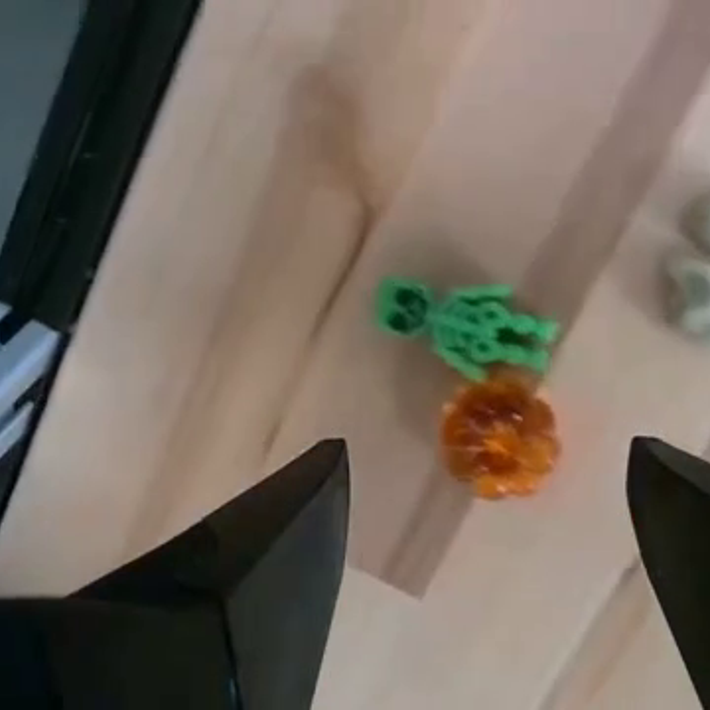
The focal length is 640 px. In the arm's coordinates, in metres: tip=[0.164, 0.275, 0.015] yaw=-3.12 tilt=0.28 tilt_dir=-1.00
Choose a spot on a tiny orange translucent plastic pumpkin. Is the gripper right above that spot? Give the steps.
Tiny orange translucent plastic pumpkin: at (496, 438)
Going straight down, the gripper lands at: (504, 442)
Gap right in the image: about -0.001 m
Gap up in the image: about 0.000 m
Image right, in the arm's axes = (cos(yaw), sin(yaw)) = (cos(-3.12), sin(-3.12)) = (-1.000, -0.022)
Image up, in the arm's axes = (-sin(yaw), cos(yaw)) = (0.022, -1.000)
Move = gap right * image right + gap up * image up = -0.001 * (-1.000, -0.022) + 0.000 * (0.022, -1.000) = (0.001, 0.000) m
Target = tip + move = (0.164, 0.275) + (0.001, 0.000) = (0.165, 0.275) m
Distance to move = sqrt(0.001^2 + 0.000^2) = 0.001 m
Lined up (within 0.02 m)? 0.001 < 0.02, so yes
